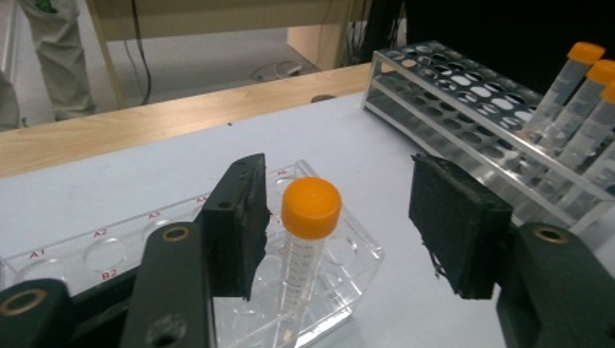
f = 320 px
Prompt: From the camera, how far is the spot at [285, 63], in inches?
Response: 80.0 in

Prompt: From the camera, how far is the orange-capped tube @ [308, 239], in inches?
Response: 4.4 in

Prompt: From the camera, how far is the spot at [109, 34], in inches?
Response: 47.6 in

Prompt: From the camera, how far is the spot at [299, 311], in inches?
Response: 5.6 in

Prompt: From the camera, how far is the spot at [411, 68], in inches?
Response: 12.6 in

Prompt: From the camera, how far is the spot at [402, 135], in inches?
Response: 14.3 in

